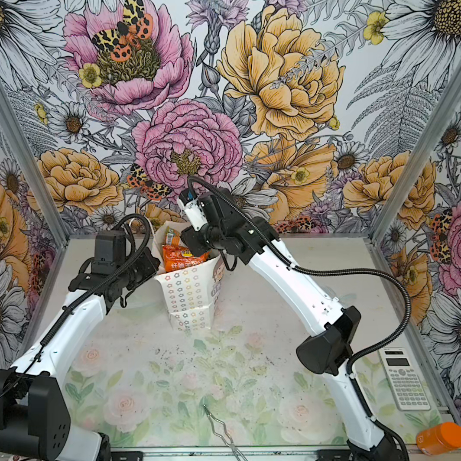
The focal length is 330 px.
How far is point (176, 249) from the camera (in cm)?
85.6
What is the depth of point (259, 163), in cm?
104.6
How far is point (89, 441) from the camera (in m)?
0.623
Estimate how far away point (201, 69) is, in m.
0.846
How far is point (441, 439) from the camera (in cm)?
71.4
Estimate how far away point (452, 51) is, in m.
0.812
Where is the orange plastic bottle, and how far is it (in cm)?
(446, 436), 70.8 cm
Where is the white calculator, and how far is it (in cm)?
(410, 395), 85.0 cm
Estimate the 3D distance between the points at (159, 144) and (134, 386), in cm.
70.2
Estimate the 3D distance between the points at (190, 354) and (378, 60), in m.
0.912
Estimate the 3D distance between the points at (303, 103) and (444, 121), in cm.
39.2
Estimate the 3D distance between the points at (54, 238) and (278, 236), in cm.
93.6
